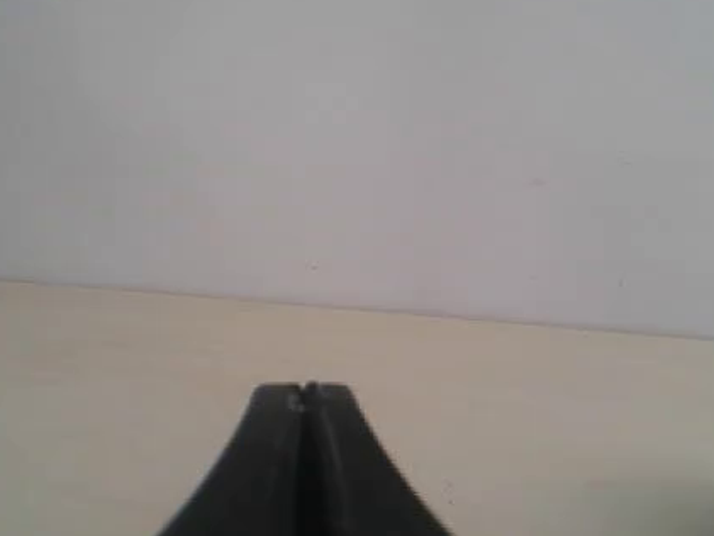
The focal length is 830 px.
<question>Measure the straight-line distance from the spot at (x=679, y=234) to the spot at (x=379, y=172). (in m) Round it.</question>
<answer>~0.24 m</answer>
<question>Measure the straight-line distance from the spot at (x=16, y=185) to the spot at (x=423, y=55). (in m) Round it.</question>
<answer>~0.34 m</answer>
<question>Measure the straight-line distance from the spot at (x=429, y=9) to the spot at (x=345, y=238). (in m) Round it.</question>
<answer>~0.19 m</answer>
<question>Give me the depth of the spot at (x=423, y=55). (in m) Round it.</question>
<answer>~0.61 m</answer>
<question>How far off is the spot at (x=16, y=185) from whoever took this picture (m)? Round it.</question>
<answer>~0.65 m</answer>
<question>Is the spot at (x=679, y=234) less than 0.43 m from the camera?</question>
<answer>no</answer>
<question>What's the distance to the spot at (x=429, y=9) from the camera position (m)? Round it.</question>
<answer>~0.60 m</answer>
